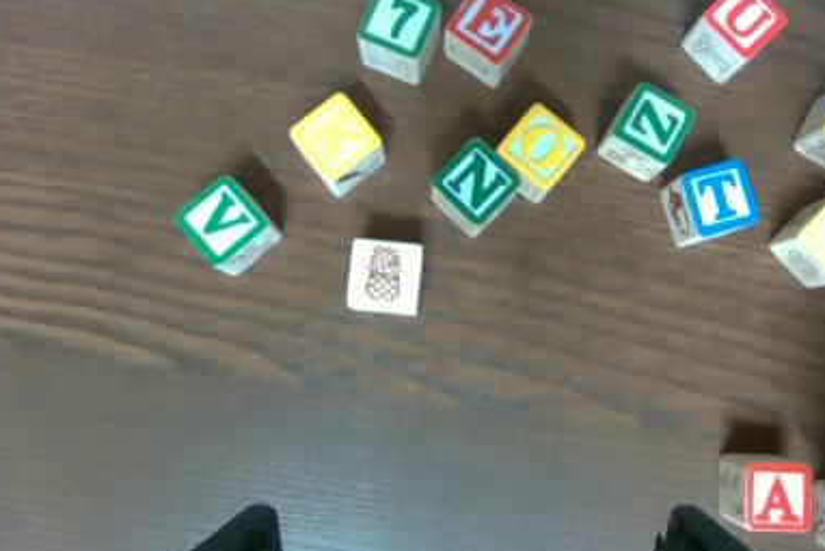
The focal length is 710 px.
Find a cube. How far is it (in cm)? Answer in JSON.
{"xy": [741, 24], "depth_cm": 32.2}
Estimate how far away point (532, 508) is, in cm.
32.9
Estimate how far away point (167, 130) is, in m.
0.33
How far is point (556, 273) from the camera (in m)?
0.34
